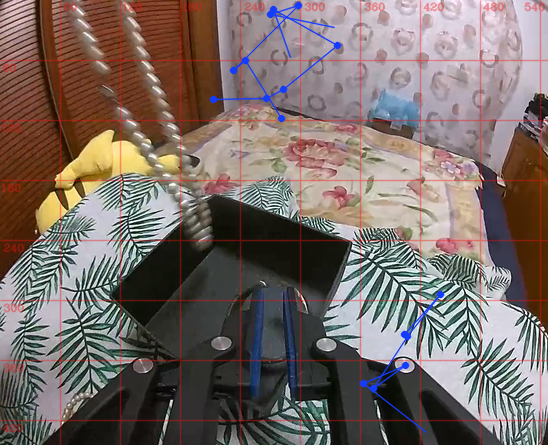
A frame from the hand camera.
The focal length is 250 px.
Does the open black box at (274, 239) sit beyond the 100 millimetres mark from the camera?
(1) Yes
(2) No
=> (1) Yes
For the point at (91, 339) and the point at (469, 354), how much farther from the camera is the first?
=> 24 millimetres
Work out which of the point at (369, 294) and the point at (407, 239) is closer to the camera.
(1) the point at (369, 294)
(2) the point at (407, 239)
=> (1) the point at (369, 294)
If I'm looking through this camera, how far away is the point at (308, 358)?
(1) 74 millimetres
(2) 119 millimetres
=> (1) 74 millimetres
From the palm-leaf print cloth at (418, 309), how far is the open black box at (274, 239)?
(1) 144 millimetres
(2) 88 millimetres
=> (1) 144 millimetres
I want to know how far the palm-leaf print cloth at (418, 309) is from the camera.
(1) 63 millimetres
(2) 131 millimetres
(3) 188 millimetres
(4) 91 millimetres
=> (3) 188 millimetres
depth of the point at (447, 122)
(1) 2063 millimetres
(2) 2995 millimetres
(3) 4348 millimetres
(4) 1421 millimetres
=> (4) 1421 millimetres
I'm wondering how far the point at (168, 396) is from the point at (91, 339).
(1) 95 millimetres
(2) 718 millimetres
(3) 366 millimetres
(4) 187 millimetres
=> (4) 187 millimetres
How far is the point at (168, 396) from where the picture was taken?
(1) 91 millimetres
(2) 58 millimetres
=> (2) 58 millimetres
